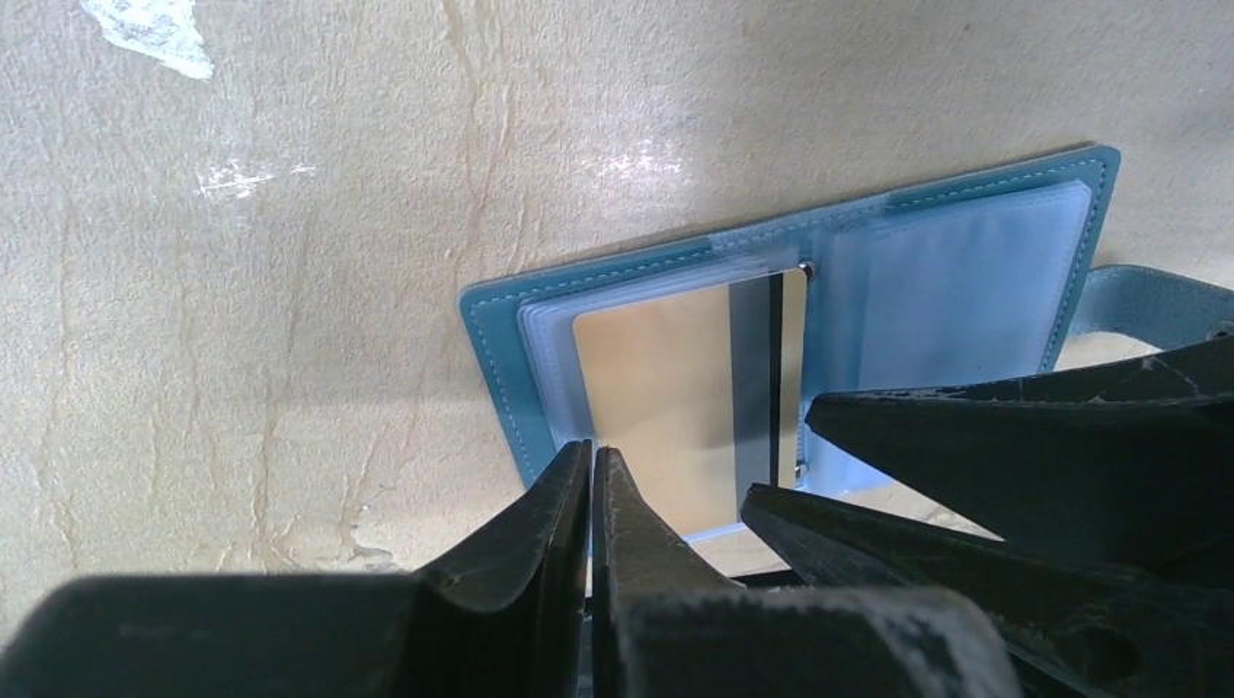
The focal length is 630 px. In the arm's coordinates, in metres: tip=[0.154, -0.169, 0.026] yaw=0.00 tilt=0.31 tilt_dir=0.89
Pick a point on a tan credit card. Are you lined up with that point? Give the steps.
Tan credit card: at (691, 436)
Going straight down, the gripper lands at: (582, 412)
Error right in the image ≈ 0.030 m
Error up in the image ≈ -0.013 m
Image right, in the arm's axes = (cos(yaw), sin(yaw)) = (cos(0.00), sin(0.00)) = (1.000, 0.000)
Image up, in the arm's axes = (-sin(yaw), cos(yaw)) = (0.000, 1.000)
Move = error right × image right + error up × image up = 0.030 × (1.000, 0.000) + (-0.013) × (0.000, 1.000) = (0.030, -0.013) m
New position = tip + move = (0.154, -0.169) + (0.030, -0.013) = (0.184, -0.182) m
Distance to move = √(0.030² + (-0.013)²) = 0.033 m
Lined up (within 0.02 m)? 0.033 ≥ 0.02, so no
